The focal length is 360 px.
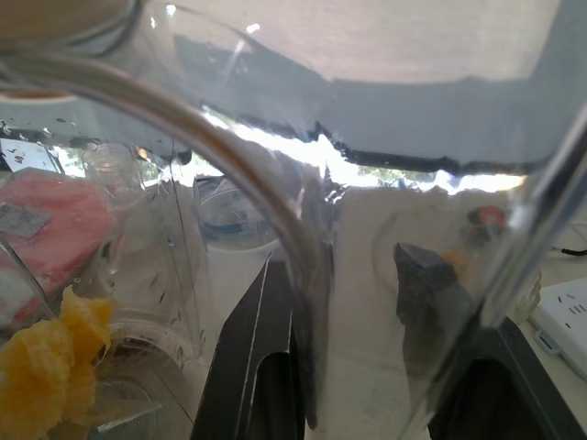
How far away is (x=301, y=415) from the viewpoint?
0.218ft

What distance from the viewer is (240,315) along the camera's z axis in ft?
0.231

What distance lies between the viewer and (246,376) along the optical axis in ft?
0.186

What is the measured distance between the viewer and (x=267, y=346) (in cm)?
6.0

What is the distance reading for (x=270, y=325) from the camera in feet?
0.209

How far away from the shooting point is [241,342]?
6.2 centimetres

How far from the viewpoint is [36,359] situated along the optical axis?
0.100 m

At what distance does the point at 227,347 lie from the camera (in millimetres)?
63
